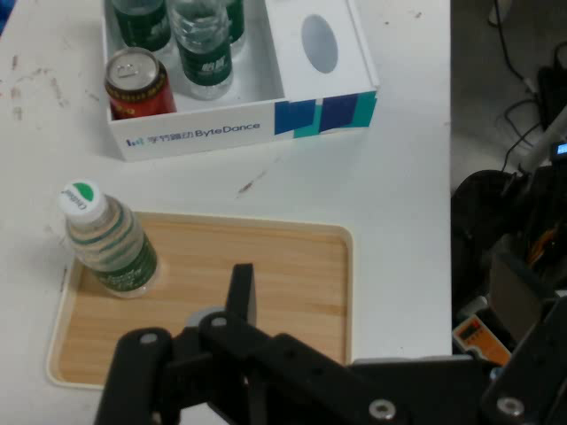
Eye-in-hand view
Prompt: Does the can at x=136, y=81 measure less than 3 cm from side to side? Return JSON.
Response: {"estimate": false}

